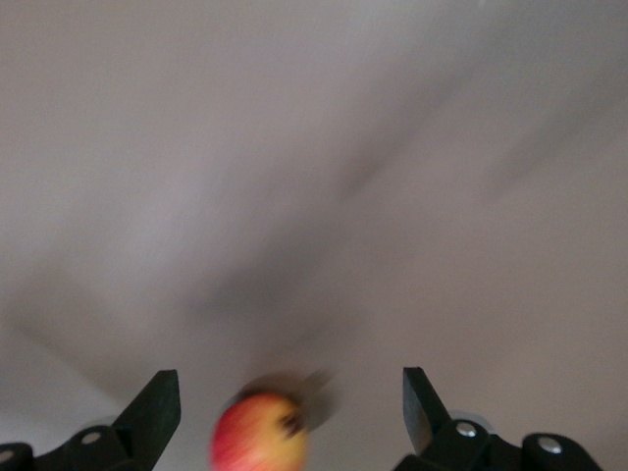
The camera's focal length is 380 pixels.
**How much distance separates the camera from pixel [96, 108]? Measure in mm.**
246 mm

**depth from camera for pixel [493, 321]
Measure in mm.**
286 mm

**Please tell me whether pixel [495, 448] or pixel [179, 78] is farther from the camera.**
pixel [179, 78]

